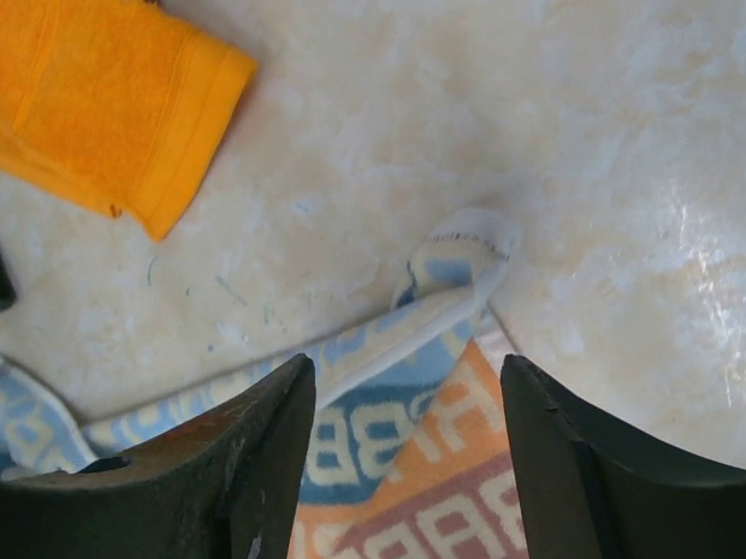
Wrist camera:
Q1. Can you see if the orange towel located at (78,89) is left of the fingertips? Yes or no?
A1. Yes

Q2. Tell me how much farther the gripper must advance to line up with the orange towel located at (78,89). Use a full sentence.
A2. Ignoring sideways offset, the orange towel located at (78,89) is ahead of the fingertips along the gripper's pointing direction by 17.0 centimetres.

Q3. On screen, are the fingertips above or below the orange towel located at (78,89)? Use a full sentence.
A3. In the picture, the fingertips are below the orange towel located at (78,89).

